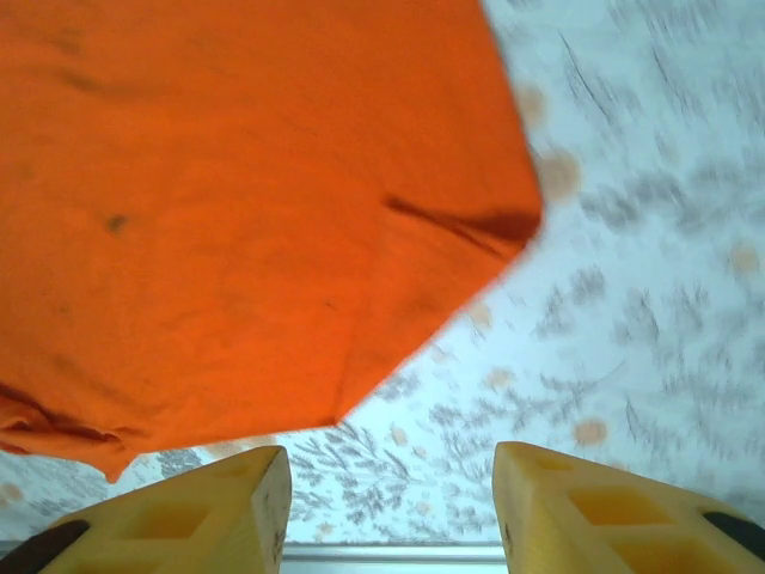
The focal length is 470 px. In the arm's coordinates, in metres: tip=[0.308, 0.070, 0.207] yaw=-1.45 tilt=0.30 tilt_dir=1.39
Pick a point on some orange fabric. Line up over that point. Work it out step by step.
Orange fabric: pixel (258, 194)
Spot straight below the gripper: (482, 237)
Error right in the picture ≈ -0.139 m
Error up in the picture ≈ 0.021 m
Picture right, in the arm's axes = (cos(yaw), sin(yaw)) = (cos(-1.45), sin(-1.45)) = (0.121, -0.993)
Picture up, in the arm's axes = (-sin(yaw), cos(yaw)) = (0.993, 0.121)
Move = error right · picture right + error up · picture up = -0.139 · (0.121, -0.993) + 0.021 · (0.993, 0.121) = (0.004, 0.141) m
Goal = tip + move = (0.308, 0.070) + (0.004, 0.141) = (0.312, 0.211) m
Distance to move = √(0.004² + 0.141²) = 0.141 m
Lined up before the move (within 0.02 m)? 0.141 ≥ 0.02, so no
